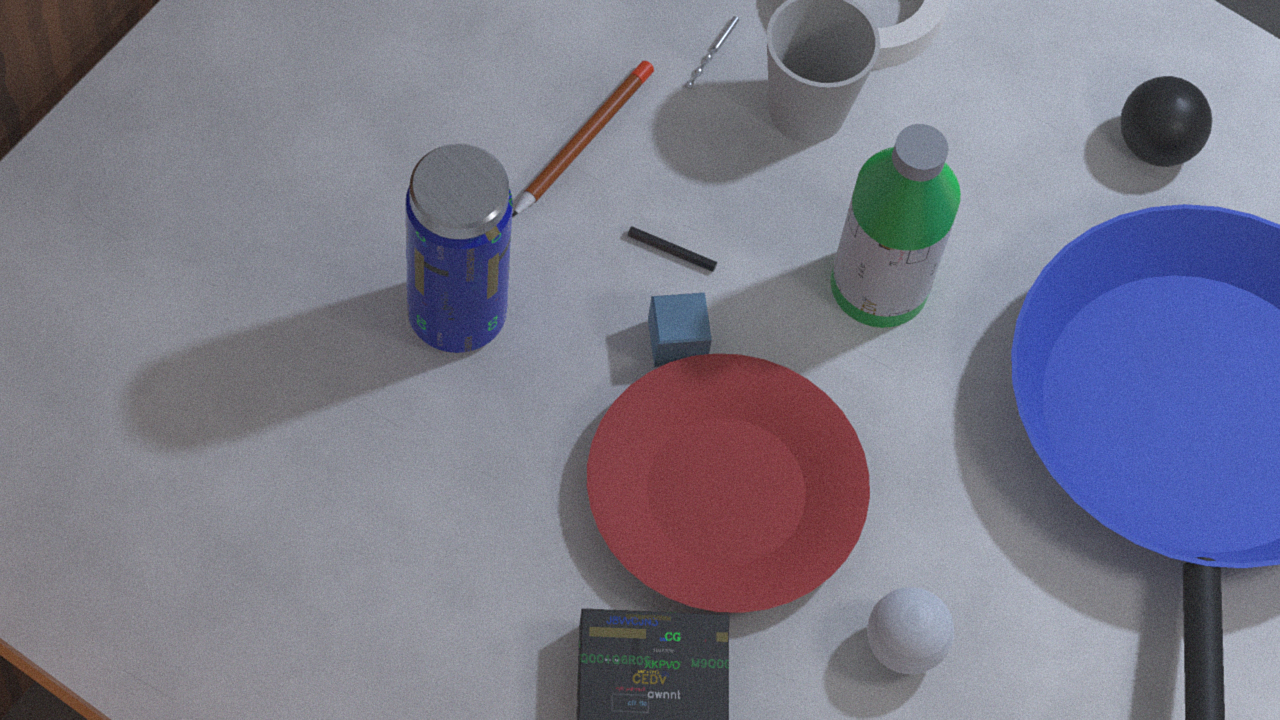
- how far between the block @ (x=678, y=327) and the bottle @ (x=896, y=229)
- 0.15 metres.
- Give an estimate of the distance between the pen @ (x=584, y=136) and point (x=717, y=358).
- 0.18 metres.
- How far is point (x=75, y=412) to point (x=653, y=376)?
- 0.34 metres.
